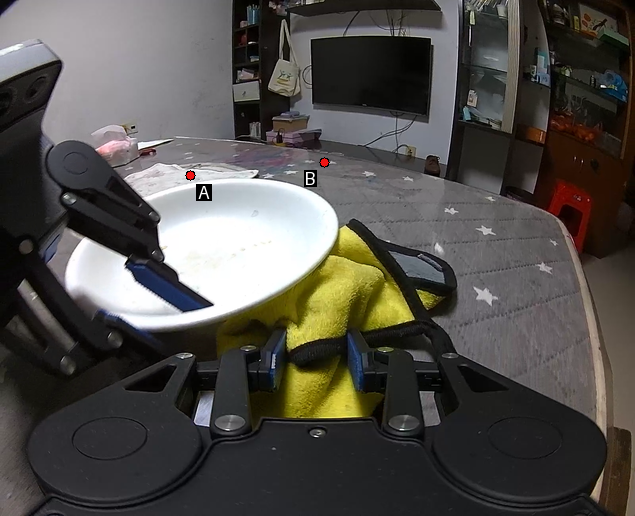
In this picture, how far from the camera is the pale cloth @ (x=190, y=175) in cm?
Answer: 49.2
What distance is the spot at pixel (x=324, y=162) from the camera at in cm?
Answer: 53.8
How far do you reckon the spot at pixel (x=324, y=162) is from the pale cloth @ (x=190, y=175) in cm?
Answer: 25.1
